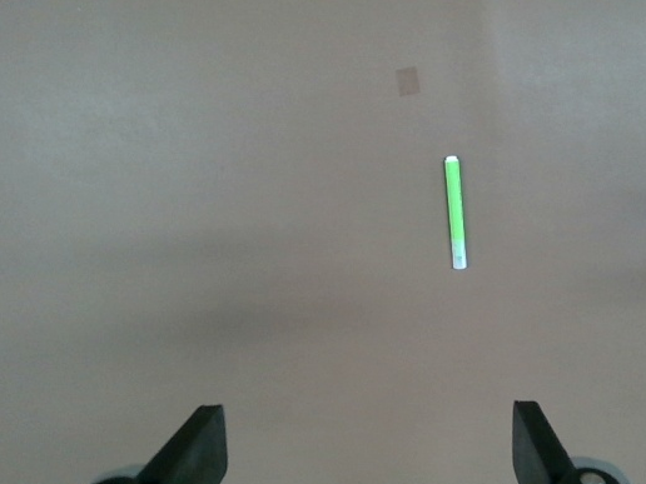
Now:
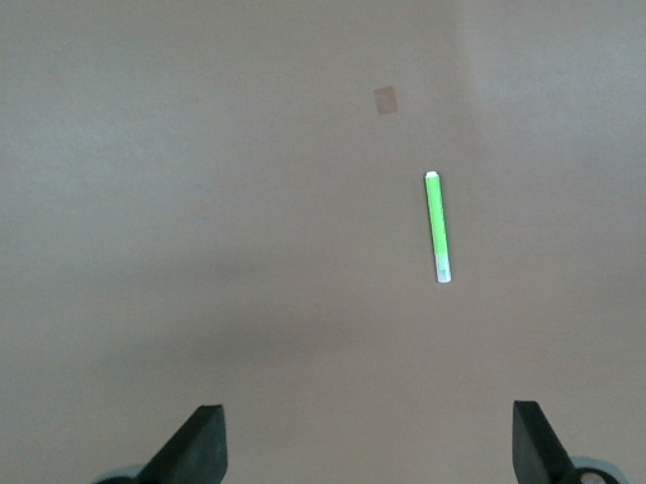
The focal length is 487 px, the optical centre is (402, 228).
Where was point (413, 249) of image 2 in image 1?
[430, 234]
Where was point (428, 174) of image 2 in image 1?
[448, 158]
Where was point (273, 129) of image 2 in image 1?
[291, 107]
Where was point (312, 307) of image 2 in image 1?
[324, 289]
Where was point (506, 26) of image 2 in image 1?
[534, 10]
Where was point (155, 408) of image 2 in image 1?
[162, 387]
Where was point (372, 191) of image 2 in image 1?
[390, 174]
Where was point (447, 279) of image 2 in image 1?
[463, 266]
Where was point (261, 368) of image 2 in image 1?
[270, 350]
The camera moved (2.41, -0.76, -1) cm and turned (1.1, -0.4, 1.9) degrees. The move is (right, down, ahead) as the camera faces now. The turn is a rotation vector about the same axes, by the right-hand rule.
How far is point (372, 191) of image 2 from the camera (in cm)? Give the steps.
Match in image 1: (390, 174)
Lens distortion: small
With the camera's turn undone = (390, 174) rotated by (-1.1, 0.4, -1.9) degrees = (392, 184)
Parallax in x = 392 − 372 = 20 px
Pixels from centre = 392 − 402 = -10 px
Depth = (focal length × move right − pixels from centre × move ahead) ÷ parallax = (487 × 2.41 − (-10) × (-1)) ÷ 20 = (1173.67 − 10) ÷ 20 = 1163.67 ÷ 20 = 58.2 cm
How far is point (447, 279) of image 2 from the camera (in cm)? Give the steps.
Match in image 1: (463, 266)
Lens distortion: small
With the camera's turn undone = (463, 266) rotated by (-1.1, 0.4, -1.9) degrees = (468, 273)
Parallax in x = 468 − 447 = 21 px
Pixels from centre = 468 − 402 = 66 px
Depth = (focal length × move right − pixels from centre × move ahead) ÷ parallax = (487 × 2.41 − 66 × (-1)) ÷ 21 = (1173.67 − (-66)) ÷ 21 = 1239.67 ÷ 21 = 59.0 cm
